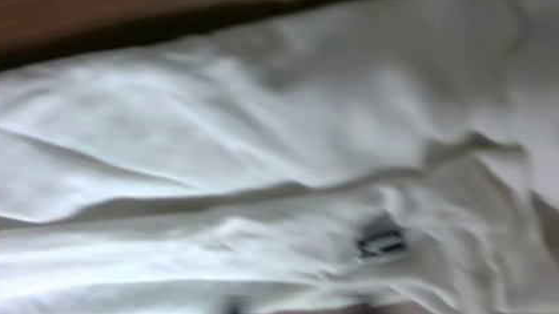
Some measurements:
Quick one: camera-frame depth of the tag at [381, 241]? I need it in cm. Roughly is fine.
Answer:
Roughly 16 centimetres.
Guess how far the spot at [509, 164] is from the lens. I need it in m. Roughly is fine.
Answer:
Estimated at 0.13 metres.
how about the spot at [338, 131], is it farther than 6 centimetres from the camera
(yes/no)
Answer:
yes
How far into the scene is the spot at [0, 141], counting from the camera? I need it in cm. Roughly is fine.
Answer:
About 17 centimetres.
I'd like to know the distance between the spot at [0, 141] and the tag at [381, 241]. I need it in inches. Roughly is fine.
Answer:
I get 6 inches.
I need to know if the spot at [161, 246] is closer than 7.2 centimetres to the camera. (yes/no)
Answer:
no
